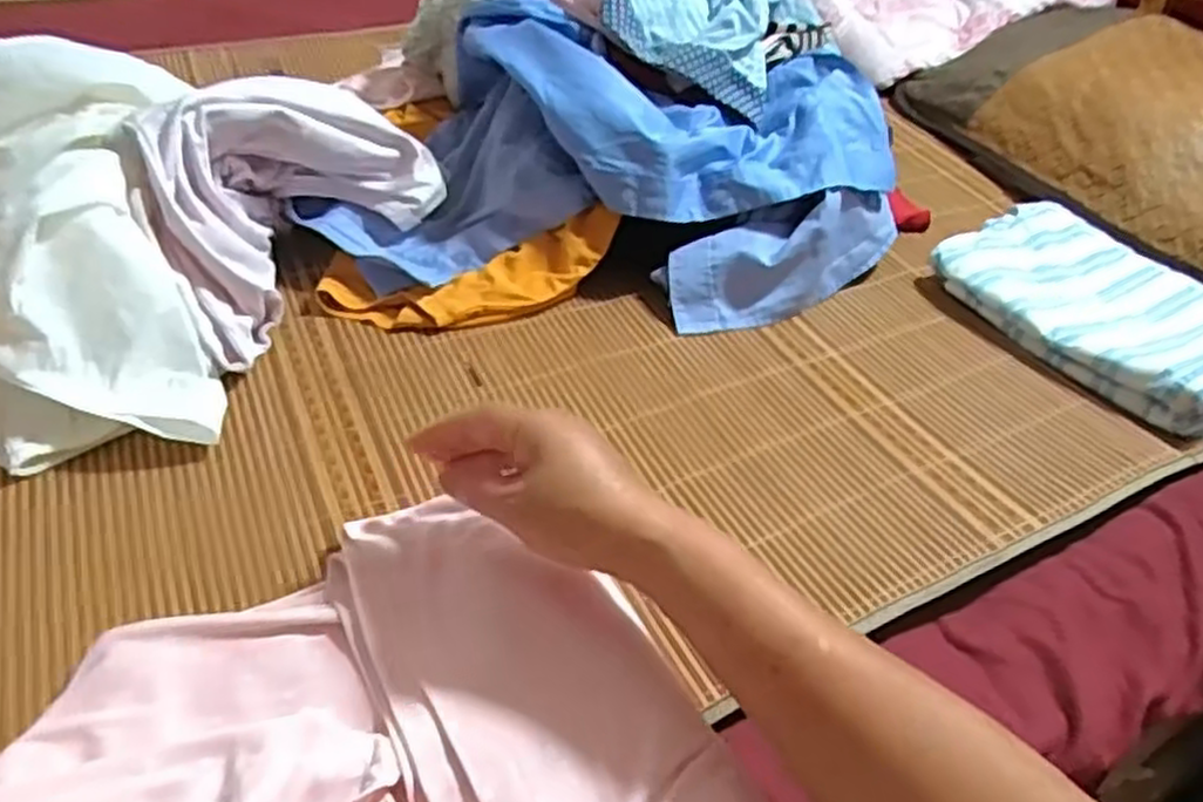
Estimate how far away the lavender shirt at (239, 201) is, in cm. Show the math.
Edge pixels: (171, 266), (428, 149)
Real span ≈ 21.7 cm
Apparent span = √((428 - 171)² + (266 - 149)²) = 282 px
Focal length ≈ 860 px
Depth = focal length · real span / apparent span = 860 · 21.7 / 282 = 66.2 cm
